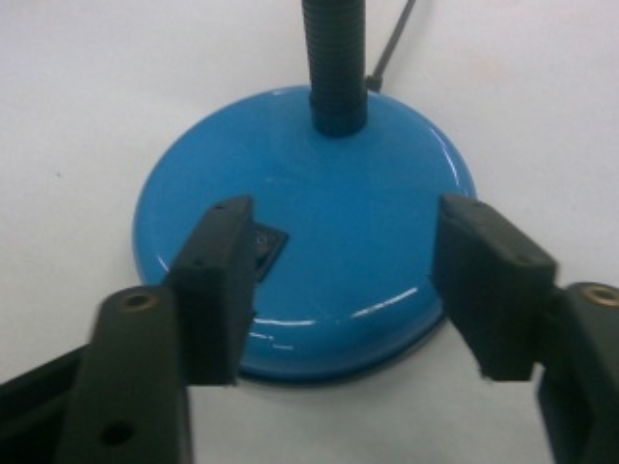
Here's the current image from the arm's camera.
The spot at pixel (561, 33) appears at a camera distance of 24.8 cm.
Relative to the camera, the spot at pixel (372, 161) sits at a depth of 16.7 cm.
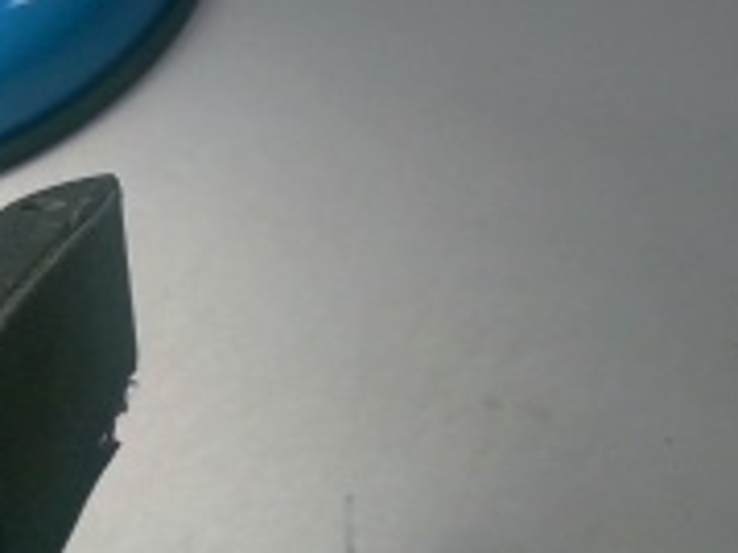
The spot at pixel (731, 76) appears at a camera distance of 17.3 cm.
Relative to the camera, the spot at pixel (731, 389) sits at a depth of 14.2 cm.
